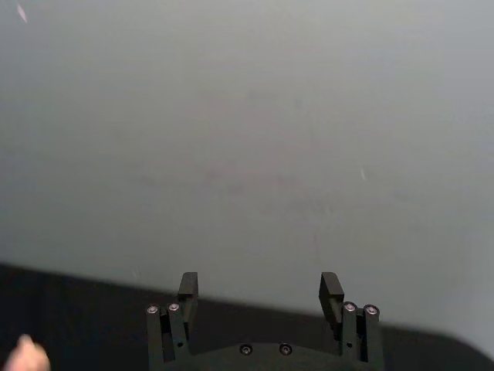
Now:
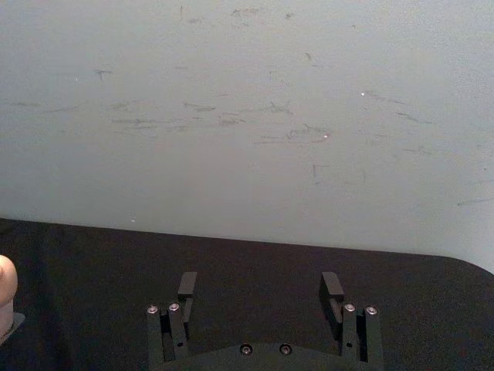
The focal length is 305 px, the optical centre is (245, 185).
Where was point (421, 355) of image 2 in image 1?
out of view
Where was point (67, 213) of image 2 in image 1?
[69, 263]
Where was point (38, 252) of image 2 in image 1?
[37, 305]
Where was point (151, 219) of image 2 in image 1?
[152, 276]
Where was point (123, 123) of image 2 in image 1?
[136, 183]
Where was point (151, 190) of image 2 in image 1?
[156, 247]
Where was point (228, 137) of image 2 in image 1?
[234, 204]
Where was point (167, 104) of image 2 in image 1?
[180, 169]
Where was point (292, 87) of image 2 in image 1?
[297, 164]
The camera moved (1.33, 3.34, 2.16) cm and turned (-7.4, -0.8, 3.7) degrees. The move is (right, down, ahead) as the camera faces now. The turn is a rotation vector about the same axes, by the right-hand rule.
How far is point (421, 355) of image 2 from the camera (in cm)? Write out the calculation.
In image 1: out of view, so can't triangulate
Depth: about 27.5 cm
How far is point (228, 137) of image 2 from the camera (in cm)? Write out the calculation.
In image 1: (234, 204)
Lens distortion: small
Corrected for the turn = (234, 204) rotated by (7.4, 0.8, -3.7) degrees = (238, 165)
Parallax in y = 165 - 137 = 28 px
Pixels from centre = 165 - 185 = -20 px
Depth = (focal length * move down - pixels from centre * move ahead) / parallax = (305 * 3.34 - (-20) * 2.16) / 28 = (1018.7 - (-43.2)) / 28 = 1061.9 / 28 = 37.9 cm
